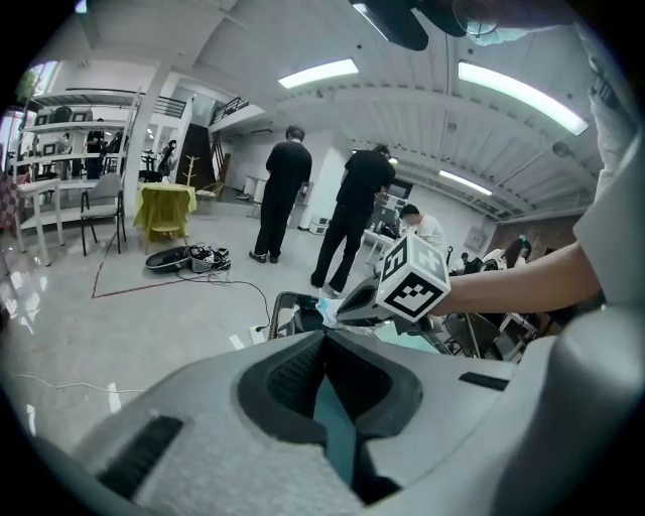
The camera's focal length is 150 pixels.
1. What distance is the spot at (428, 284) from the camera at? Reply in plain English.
Around 15 centimetres.
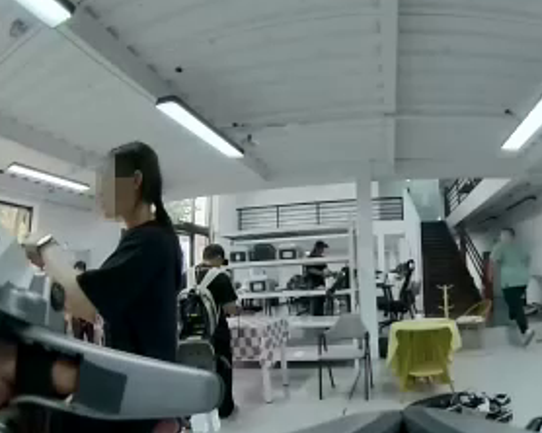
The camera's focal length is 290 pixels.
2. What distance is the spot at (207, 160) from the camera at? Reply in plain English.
Around 454 centimetres.
